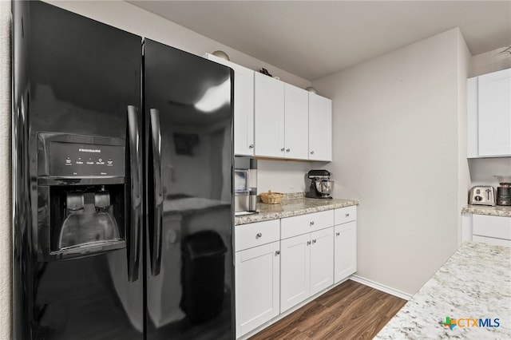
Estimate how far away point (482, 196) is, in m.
2.31
